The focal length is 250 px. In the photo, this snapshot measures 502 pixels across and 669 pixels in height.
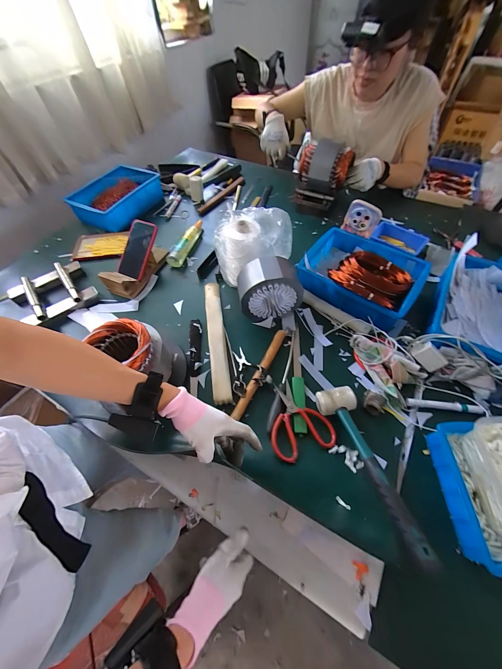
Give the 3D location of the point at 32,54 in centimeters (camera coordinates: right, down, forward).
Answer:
(-69.8, -89.5, 81.0)

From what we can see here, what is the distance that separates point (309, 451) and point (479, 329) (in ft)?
1.467

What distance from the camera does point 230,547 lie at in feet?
1.266

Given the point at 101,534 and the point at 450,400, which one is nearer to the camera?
the point at 101,534

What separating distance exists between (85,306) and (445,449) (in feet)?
2.797

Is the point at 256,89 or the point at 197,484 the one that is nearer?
the point at 197,484

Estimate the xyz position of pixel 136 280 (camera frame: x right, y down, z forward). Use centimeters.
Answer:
(-31.1, -14.7, 68.9)

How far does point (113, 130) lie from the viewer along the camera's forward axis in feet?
3.490

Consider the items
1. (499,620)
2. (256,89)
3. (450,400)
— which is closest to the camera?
(499,620)

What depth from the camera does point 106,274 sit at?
2.168 feet

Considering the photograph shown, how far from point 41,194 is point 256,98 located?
116.4cm

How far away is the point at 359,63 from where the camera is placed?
773 millimetres

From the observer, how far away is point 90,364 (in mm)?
328

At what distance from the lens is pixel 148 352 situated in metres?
0.463

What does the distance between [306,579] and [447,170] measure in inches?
108.55

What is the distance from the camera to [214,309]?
2.089 ft

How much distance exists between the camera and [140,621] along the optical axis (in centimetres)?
32.2

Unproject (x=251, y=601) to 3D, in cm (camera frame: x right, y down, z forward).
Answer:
(0.3, 87.4, 82.9)

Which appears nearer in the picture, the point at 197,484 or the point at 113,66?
the point at 197,484

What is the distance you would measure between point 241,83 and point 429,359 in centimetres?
170.1

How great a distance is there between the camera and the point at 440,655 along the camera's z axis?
336 mm

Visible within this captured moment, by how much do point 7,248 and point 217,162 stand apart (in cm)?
88.9

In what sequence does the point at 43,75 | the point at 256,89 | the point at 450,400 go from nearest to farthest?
the point at 450,400
the point at 43,75
the point at 256,89
